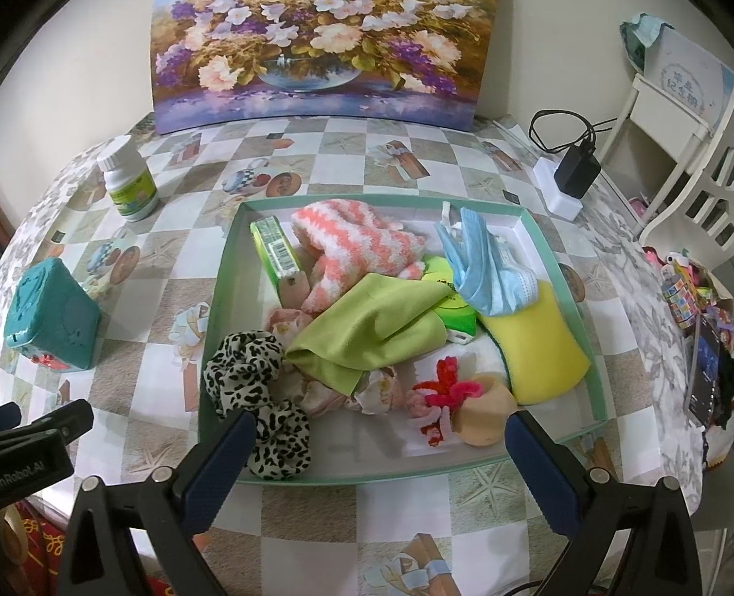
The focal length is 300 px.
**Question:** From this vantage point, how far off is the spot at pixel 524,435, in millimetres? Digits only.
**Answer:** 81

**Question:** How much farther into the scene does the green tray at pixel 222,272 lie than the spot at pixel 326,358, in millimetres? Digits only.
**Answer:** 55

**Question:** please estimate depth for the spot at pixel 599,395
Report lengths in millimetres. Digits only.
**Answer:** 178

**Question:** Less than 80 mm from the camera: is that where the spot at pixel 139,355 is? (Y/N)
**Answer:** N

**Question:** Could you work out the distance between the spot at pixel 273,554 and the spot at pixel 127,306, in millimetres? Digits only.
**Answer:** 249

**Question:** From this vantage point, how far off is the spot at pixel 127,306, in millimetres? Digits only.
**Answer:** 220

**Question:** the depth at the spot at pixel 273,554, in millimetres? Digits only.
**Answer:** 128

